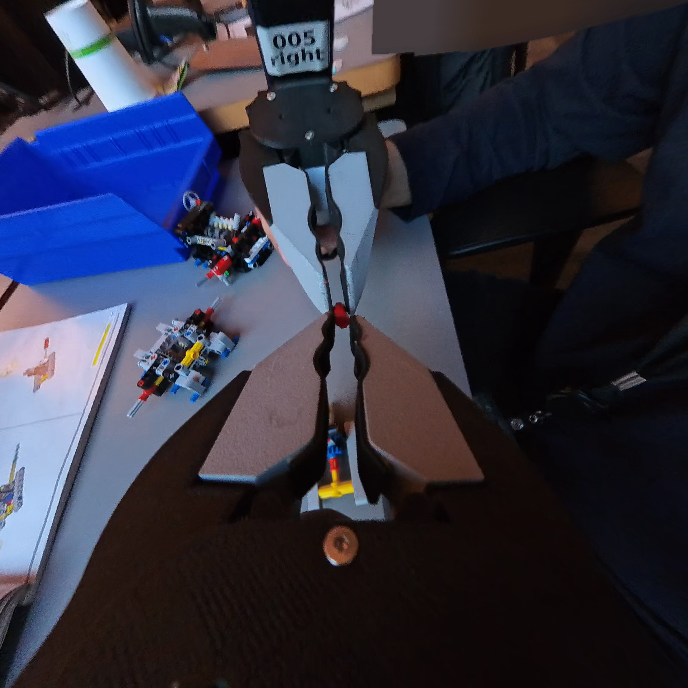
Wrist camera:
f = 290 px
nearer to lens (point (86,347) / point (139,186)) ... point (86,347)
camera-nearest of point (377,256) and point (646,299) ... point (646,299)
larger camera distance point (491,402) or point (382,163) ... point (491,402)
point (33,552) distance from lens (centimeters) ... 22.1
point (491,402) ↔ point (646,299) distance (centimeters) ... 12.3
